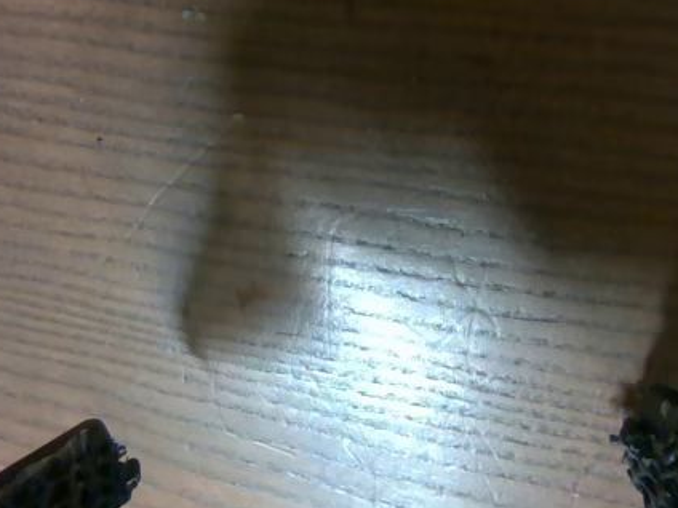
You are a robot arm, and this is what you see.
What's the distance from my viewpoint to the spot at pixel 522,222? [centimetres]
Answer:
8.7 centimetres.
The spot at pixel 298,499 is how far from the camera? [centimetres]
Answer:
12.6 centimetres.
Work out whether the spot at pixel 306,464 or the spot at pixel 259,115 is the more distant one.
Answer:
The spot at pixel 306,464.
The spot at pixel 522,222 is how far from the spot at pixel 363,377? [centimetres]
Answer:
4.5 centimetres.
Would you say the spot at pixel 40,240 lies more than 8 centimetres from where the camera is? (yes/no)
Answer:
Yes.
